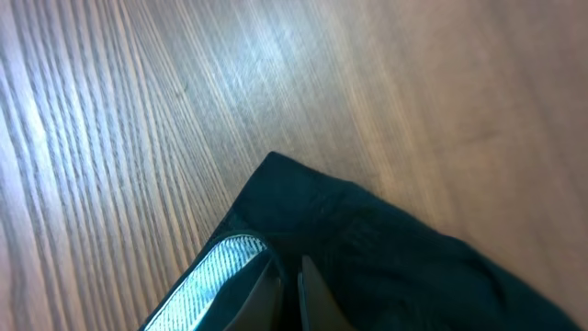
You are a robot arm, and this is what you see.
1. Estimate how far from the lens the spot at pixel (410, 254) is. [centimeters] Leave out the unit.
21.0
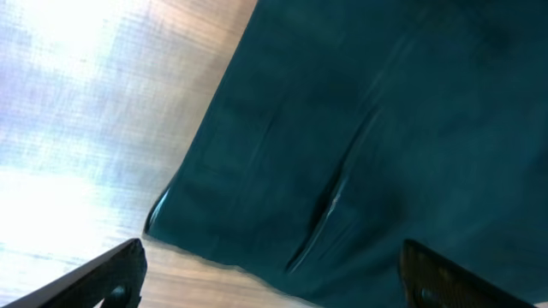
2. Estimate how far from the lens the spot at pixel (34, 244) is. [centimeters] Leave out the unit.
16.2
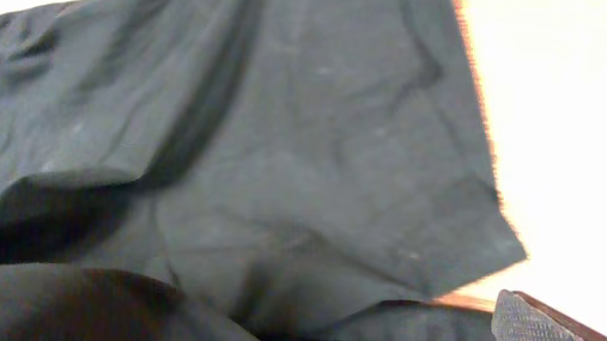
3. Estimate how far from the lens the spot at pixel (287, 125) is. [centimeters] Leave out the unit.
25.1
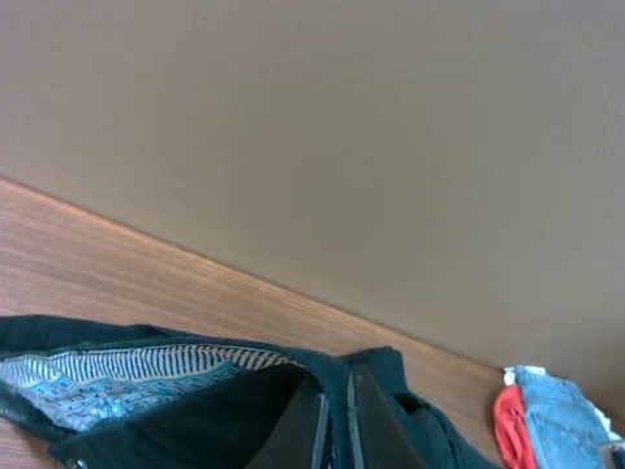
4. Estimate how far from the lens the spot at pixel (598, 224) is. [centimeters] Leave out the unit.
48.7
